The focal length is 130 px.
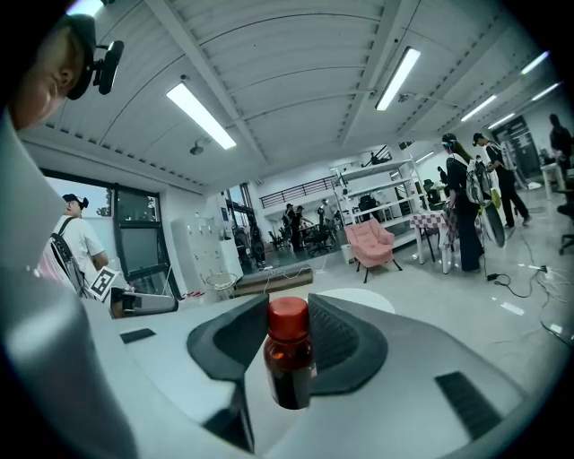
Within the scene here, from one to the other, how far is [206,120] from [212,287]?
2.732 meters

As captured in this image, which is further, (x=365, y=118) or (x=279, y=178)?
(x=279, y=178)

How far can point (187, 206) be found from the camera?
9.417 ft

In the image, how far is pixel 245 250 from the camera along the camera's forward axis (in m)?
4.676

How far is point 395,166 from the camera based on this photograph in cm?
268.6

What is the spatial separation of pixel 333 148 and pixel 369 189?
4.890ft

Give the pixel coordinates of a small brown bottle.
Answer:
(290, 359)

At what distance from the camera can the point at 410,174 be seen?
2.659m

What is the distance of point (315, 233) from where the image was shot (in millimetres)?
3527

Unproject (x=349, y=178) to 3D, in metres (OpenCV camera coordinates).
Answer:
(1.463, -1.190, 2.975)

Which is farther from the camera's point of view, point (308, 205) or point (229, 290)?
point (308, 205)

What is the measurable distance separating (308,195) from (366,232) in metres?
4.345

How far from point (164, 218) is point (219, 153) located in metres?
1.773

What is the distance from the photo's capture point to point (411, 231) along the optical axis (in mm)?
2812

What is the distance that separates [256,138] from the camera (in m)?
2.365

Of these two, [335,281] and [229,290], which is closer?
[335,281]

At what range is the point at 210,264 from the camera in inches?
99.55

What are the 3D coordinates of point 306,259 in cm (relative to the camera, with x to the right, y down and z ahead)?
(46.7, 79.9, 341.4)
